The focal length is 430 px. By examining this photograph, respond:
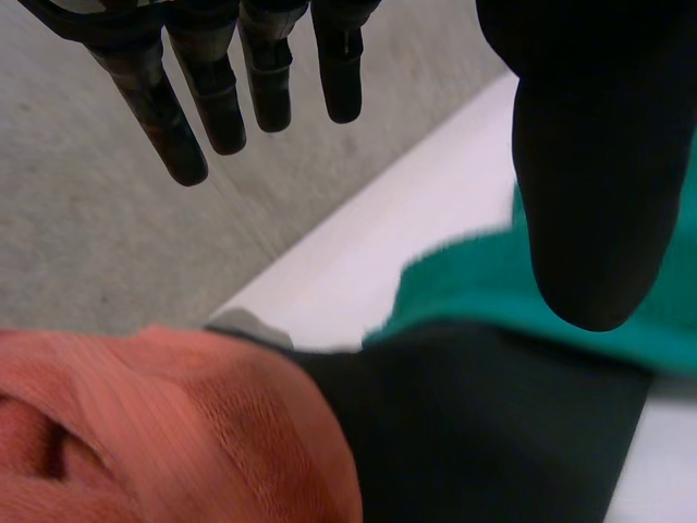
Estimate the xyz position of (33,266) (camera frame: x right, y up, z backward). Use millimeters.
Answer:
(-358, -1, -480)

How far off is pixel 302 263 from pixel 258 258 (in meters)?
0.095

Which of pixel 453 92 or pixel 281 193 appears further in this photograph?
pixel 453 92

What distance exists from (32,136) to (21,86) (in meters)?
0.054

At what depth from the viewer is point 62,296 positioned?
1.624 feet

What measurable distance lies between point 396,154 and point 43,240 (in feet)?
1.760

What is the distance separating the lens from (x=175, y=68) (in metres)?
0.550

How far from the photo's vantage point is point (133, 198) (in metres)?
0.532

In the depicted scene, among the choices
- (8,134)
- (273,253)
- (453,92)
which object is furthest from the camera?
(453,92)

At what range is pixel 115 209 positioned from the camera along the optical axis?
52.2cm

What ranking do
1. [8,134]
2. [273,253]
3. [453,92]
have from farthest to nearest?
1. [453,92]
2. [273,253]
3. [8,134]

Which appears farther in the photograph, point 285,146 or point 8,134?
point 285,146

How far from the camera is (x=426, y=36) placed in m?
0.782

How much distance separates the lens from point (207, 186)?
580mm

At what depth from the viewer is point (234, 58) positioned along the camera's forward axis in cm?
59.2

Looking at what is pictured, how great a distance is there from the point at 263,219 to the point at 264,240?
0.030 m

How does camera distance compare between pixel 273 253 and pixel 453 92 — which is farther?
pixel 453 92

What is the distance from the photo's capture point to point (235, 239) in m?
0.604

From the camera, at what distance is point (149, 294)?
54.6 cm

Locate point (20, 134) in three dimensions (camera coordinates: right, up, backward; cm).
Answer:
(-36.5, 14.5, -46.9)

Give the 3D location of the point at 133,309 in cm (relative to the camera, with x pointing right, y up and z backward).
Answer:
(-27.2, -5.7, -53.6)

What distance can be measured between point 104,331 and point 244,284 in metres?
0.184

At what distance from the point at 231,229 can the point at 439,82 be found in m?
0.490
